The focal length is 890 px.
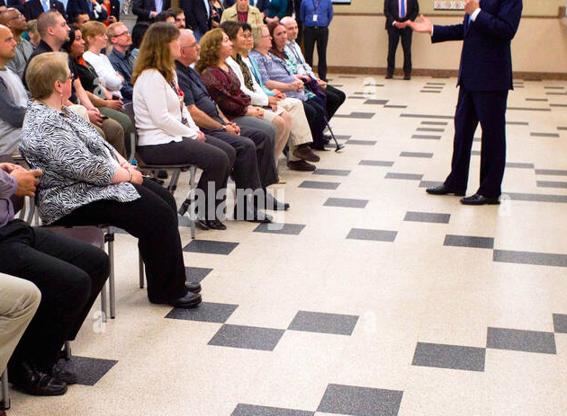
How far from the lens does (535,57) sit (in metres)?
15.9

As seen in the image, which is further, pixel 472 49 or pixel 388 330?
pixel 472 49

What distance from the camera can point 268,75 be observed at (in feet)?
24.8

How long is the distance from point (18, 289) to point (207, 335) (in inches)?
43.2

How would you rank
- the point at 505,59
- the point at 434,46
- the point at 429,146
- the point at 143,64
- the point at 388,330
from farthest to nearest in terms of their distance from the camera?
the point at 434,46 → the point at 429,146 → the point at 505,59 → the point at 143,64 → the point at 388,330

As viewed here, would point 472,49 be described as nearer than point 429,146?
Yes

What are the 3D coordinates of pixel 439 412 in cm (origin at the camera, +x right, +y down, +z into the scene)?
(54, 72, 312)

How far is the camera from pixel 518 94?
13.4 meters

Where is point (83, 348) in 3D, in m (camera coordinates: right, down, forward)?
(-0.83, 0.58, 3.66)

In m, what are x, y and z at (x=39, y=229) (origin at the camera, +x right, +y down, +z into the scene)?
(-0.97, 0.09, 3.52)

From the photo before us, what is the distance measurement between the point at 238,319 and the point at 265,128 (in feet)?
8.17

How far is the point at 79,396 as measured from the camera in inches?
126

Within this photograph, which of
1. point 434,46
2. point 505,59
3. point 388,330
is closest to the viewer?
point 388,330

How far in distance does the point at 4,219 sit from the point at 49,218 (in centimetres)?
57

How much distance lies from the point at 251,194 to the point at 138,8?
6.91 m

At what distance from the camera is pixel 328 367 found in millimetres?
3505

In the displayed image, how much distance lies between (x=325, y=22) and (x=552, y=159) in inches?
288

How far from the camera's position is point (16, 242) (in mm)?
3225

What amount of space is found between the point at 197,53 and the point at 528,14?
1217 cm

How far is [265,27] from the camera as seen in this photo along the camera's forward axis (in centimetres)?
749

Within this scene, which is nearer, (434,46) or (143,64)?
(143,64)

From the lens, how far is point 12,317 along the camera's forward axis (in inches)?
114

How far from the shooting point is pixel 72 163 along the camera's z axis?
3730mm
